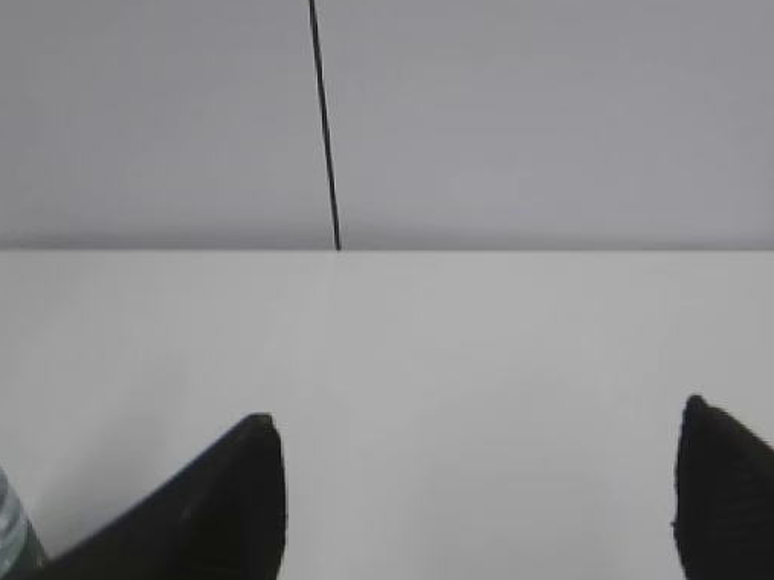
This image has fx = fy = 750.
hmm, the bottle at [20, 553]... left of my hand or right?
Left.
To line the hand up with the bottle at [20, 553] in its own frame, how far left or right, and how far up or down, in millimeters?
158 millimeters left, then 117 millimeters down.
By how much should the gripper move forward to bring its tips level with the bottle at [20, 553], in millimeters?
107 millimeters.
